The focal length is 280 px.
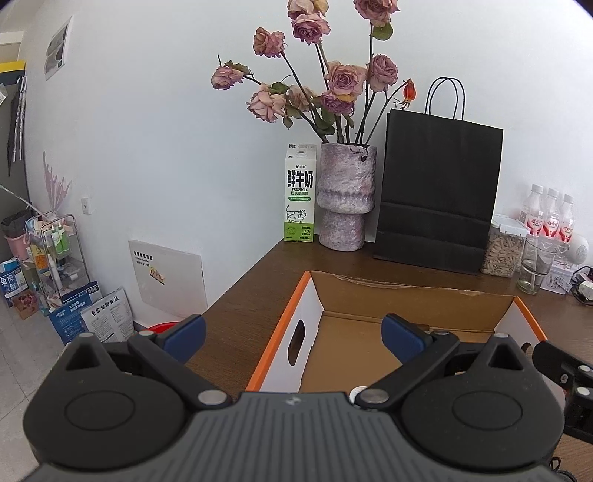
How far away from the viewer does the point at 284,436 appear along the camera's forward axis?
4.6 centimetres

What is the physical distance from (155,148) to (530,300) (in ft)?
3.96

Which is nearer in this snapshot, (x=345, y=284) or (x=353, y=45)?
(x=345, y=284)

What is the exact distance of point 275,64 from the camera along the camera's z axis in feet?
2.09

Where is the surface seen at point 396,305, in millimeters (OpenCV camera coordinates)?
(151, 84, 383)

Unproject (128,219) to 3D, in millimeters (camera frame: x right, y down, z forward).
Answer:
(-727, -124, 1057)

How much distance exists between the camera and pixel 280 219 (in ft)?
2.65

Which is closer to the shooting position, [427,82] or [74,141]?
[427,82]

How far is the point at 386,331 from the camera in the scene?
127 mm

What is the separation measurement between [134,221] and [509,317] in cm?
126.9

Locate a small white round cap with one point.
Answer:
(357, 390)

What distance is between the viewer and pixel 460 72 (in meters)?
0.48

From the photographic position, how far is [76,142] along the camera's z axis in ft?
3.39

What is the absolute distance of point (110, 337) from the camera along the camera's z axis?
1.15 metres

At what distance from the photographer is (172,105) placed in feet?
2.57

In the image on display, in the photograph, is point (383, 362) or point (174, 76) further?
point (174, 76)

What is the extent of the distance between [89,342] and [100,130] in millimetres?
1313

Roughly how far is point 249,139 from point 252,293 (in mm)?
478
